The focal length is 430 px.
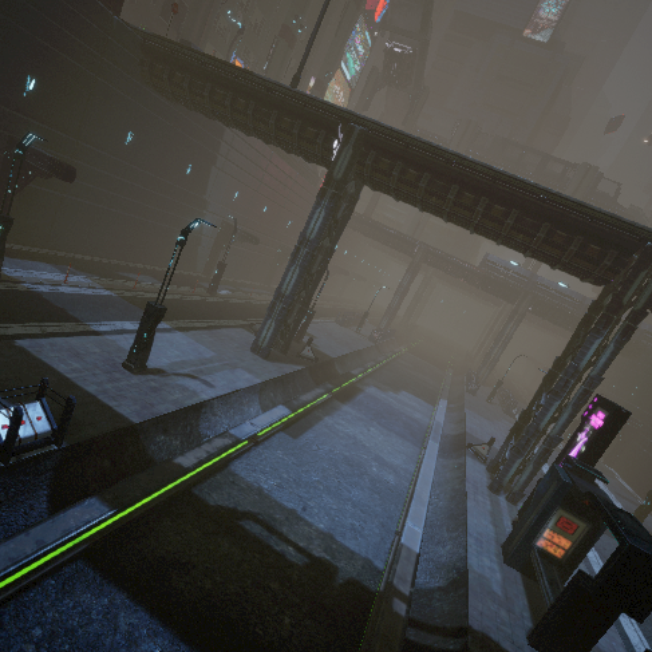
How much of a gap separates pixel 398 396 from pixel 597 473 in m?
19.2

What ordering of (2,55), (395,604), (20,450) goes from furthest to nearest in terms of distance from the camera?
(2,55)
(395,604)
(20,450)

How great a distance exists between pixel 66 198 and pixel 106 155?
3.30 metres

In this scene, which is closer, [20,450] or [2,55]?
[20,450]

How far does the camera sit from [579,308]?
4825 centimetres

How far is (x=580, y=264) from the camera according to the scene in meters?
18.0

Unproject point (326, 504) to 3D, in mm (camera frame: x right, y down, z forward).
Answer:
(-17, 6111, 14089)

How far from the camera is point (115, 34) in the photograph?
22.1 meters

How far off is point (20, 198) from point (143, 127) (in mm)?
8377

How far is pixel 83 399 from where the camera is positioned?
11.6m

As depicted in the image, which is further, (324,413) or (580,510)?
(324,413)

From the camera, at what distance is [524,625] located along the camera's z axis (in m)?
10.8

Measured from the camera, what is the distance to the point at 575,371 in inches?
712

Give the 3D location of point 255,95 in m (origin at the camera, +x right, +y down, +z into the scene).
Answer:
(-3.45, -10.91, 21.64)

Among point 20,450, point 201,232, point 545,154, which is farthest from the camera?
point 545,154

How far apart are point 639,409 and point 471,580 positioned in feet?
126

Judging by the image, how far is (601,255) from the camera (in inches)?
689

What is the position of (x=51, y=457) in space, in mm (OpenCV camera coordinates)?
(-6131, 2950, 9182)

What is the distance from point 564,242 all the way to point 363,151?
9.42 metres

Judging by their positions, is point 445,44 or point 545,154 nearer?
point 545,154

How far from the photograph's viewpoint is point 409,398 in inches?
1332

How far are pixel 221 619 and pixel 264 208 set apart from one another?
38.3m

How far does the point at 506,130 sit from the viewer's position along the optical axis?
70.6m
